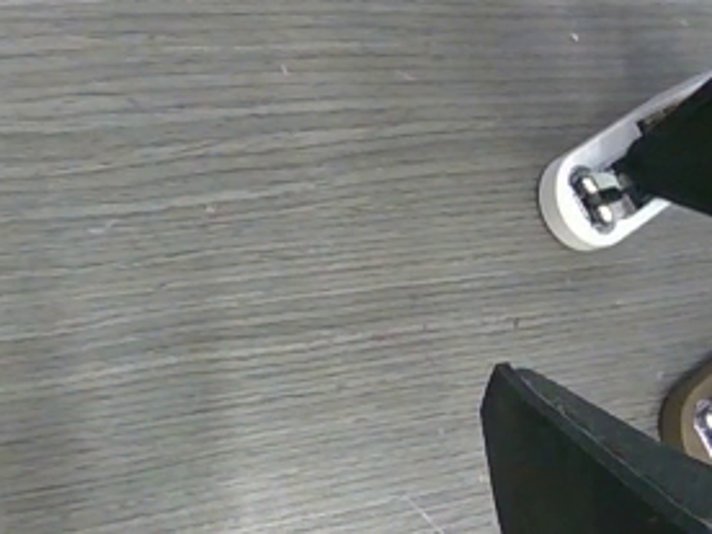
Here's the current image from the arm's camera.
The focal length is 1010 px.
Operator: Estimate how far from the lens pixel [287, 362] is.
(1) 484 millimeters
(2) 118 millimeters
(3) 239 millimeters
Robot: (3) 239 millimeters
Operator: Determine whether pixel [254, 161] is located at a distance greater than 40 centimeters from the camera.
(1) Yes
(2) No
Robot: (2) No
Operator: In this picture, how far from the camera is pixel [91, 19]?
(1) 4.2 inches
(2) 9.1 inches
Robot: (2) 9.1 inches
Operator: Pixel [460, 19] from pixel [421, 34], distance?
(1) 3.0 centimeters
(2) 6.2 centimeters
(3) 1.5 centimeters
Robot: (3) 1.5 centimeters
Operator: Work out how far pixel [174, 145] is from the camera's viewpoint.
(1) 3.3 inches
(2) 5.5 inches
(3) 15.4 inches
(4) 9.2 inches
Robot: (4) 9.2 inches
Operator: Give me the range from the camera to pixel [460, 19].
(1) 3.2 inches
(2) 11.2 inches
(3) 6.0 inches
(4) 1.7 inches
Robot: (2) 11.2 inches
